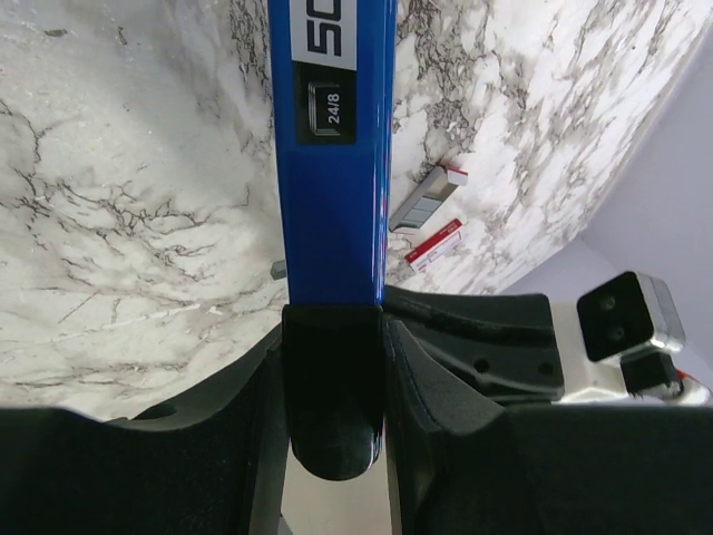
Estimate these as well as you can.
What is the distance between the camera and the spot at (82, 251)? Report lengths in centimetres. A rough figure will do. Return JSON. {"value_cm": 22}
I'd like to know the distance between the spot at (82, 251) and the spot at (310, 200). Report lengths in centimetres. A rough figure will do. Return JSON. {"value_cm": 17}
From where the camera stands, is the spot at (124, 230) or the spot at (143, 407) closer? Return JSON. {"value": "spot at (124, 230)"}
distance from camera to the spot at (310, 200)? Report lengths in centimetres. A rough figure will do. Return JSON. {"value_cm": 10}
Which is the more distant of the spot at (404, 36) and the spot at (196, 266)? Return JSON. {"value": "spot at (196, 266)"}
How far does the camera sit from the spot at (117, 307)? Report lengths in centimetres. A rough figure will do. Return JSON. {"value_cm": 27}
how far between the spot at (124, 230) and the spot at (196, 266)
Report lengths in centimetres. A rough figure will do. Return JSON. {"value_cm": 6}
